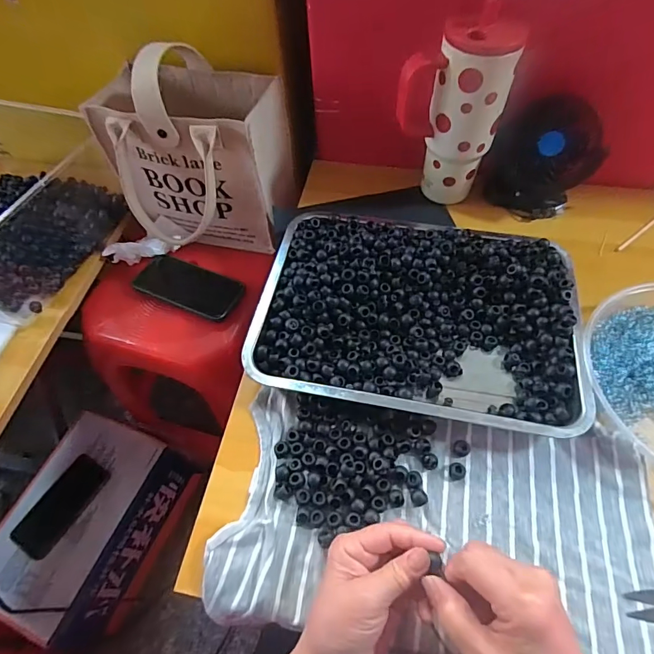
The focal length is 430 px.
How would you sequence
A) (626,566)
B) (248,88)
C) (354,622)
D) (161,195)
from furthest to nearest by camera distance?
(161,195)
(248,88)
(626,566)
(354,622)

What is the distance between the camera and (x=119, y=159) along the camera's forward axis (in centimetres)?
54.3

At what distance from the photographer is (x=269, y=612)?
35.9 centimetres

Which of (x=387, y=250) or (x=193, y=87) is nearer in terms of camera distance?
(x=387, y=250)

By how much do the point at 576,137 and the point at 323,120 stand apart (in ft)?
1.066

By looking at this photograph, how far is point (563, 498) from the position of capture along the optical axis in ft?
1.299

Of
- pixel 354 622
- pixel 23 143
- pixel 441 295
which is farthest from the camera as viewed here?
pixel 23 143

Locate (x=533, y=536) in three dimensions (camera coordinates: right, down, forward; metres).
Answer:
(0.185, 0.187, 0.381)

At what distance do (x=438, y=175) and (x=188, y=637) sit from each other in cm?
90.1

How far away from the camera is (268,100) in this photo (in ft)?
1.756

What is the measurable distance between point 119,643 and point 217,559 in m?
0.610

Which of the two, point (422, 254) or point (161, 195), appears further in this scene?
point (161, 195)

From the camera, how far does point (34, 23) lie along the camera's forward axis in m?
0.782

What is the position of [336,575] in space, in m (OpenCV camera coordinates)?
(0.007, 0.190, 0.326)

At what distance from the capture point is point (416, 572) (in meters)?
0.318

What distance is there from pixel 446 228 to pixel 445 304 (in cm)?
9.7

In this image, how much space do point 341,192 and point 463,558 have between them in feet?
1.667

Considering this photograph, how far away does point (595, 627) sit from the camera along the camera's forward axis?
343mm

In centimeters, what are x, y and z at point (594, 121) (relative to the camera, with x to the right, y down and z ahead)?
(30.6, -23.5, 48.8)

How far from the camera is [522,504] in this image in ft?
1.292

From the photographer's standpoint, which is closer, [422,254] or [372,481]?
[372,481]

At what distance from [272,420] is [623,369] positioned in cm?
37.1

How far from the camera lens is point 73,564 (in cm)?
69.0
